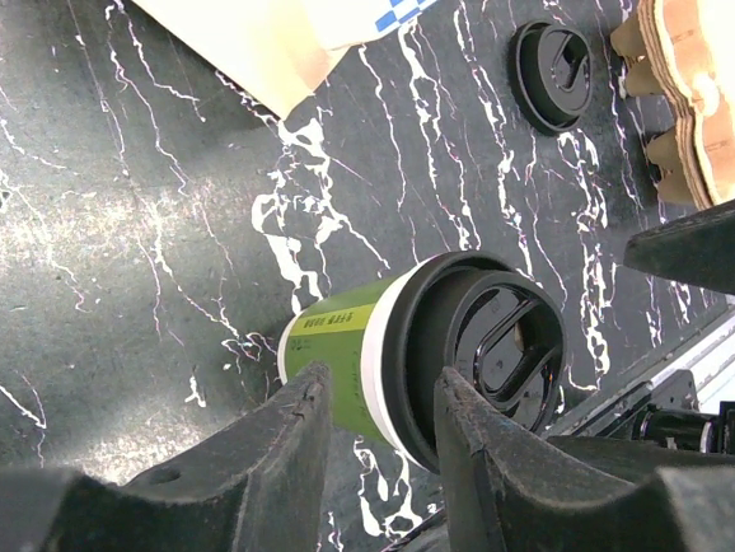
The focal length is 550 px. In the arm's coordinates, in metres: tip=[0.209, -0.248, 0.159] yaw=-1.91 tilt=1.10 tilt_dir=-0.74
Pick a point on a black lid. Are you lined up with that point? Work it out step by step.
Black lid: pixel (547, 50)
Spot straight below the gripper: (198, 368)
Offset right in the image ≈ 0.244 m
Offset up in the image ≈ 0.237 m
Image right, in the arm's axes = (cos(yaw), sin(yaw)) = (cos(-1.91), sin(-1.91)) = (-0.333, -0.943)
Image up, in the arm's axes = (-sin(yaw), cos(yaw)) = (0.943, -0.333)
Move = offset right * image right + offset up * image up = 0.244 * (-0.333, -0.943) + 0.237 * (0.943, -0.333) = (0.142, -0.309) m
Target = tip + move = (0.209, -0.248) + (0.142, -0.309) = (0.351, -0.557) m
Length of the move = sqrt(0.142^2 + (-0.309)^2) = 0.340 m
Lined up (within 0.02 m)? 0.340 >= 0.02, so no
